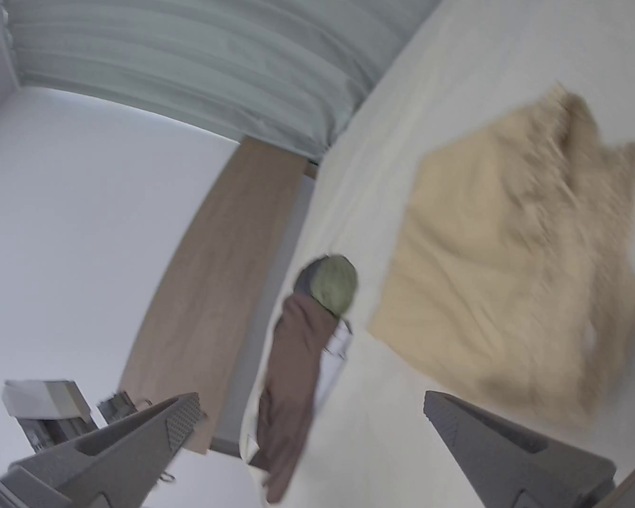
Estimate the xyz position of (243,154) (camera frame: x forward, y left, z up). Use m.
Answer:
(1.251, 0.393, 0.540)

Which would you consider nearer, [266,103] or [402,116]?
[402,116]

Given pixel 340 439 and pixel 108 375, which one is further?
pixel 108 375

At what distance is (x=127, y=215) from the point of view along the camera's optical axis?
3.125 feet

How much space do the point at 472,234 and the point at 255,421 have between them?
591mm

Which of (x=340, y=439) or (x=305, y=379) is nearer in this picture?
(x=340, y=439)

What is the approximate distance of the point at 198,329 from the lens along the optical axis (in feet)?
2.758

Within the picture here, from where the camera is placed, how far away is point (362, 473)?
21.4 centimetres

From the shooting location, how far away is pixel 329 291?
452 mm

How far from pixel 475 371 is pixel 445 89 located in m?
0.462

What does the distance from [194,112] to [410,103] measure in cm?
118.0

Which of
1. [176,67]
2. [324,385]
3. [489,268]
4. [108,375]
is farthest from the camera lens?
[176,67]

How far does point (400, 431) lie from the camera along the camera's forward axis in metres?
0.206

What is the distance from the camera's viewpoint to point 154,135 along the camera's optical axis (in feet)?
3.841

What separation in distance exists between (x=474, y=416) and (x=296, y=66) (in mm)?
1280

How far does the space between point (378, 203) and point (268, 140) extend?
1052mm

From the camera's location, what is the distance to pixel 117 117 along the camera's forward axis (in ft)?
3.707

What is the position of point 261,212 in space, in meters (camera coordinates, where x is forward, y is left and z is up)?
(1.141, 0.263, 0.197)

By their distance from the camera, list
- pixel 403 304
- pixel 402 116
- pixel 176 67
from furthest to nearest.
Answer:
pixel 176 67
pixel 402 116
pixel 403 304

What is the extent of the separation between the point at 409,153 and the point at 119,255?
113.3 centimetres

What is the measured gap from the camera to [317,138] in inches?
49.76

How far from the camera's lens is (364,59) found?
0.889 meters

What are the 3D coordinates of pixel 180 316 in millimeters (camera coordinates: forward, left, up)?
(837, 526, -233)
